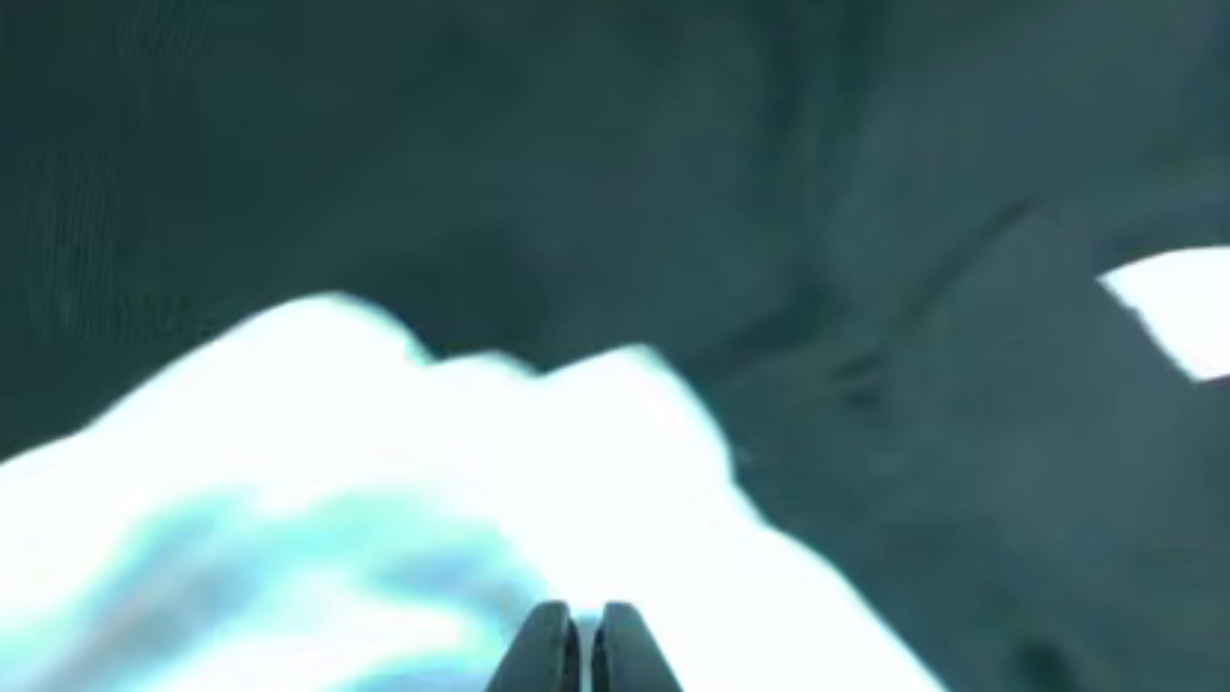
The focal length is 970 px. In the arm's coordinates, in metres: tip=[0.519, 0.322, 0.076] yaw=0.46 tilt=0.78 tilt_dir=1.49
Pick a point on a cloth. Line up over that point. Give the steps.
Cloth: pixel (233, 583)
Where the gripper would land: (439, 601)
Gap right in the image ≈ -0.028 m
Gap up in the image ≈ 0.003 m
Image right, in the arm's axes = (cos(yaw), sin(yaw)) = (cos(0.46), sin(0.46)) = (0.896, 0.444)
Image up, in the arm's axes = (-sin(yaw), cos(yaw)) = (-0.444, 0.896)
Move = gap right × image right + gap up × image up = -0.028 × (0.896, 0.444) + 0.003 × (-0.444, 0.896) = (-0.026, -0.010) m
Goal = tip + move = (0.519, 0.322) + (-0.026, -0.010) = (0.493, 0.312) m
Distance to move = √((-0.026)² + (-0.010)²) = 0.028 m
Already lined up (within 0.02 m)? 0.028 ≥ 0.02, so no
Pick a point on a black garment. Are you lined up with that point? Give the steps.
Black garment: pixel (426, 66)
Where the gripper would land: (439, 601)
Gap right in the image ≈ -0.006 m
Gap up in the image ≈ 0.081 m
Image right, in the arm's axes = (cos(yaw), sin(yaw)) = (cos(0.46), sin(0.46)) = (0.896, 0.444)
Image up, in the arm's axes = (-sin(yaw), cos(yaw)) = (-0.444, 0.896)
Move = gap right × image right + gap up × image up = -0.006 × (0.896, 0.444) + 0.081 × (-0.444, 0.896) = (-0.041, 0.070) m
Goal = tip + move = (0.519, 0.322) + (-0.041, 0.070) = (0.478, 0.392) m
Distance to move = √((-0.041)² + 0.070²) = 0.081 m
Lined up (within 0.02 m)? 0.081 ≥ 0.02, so no
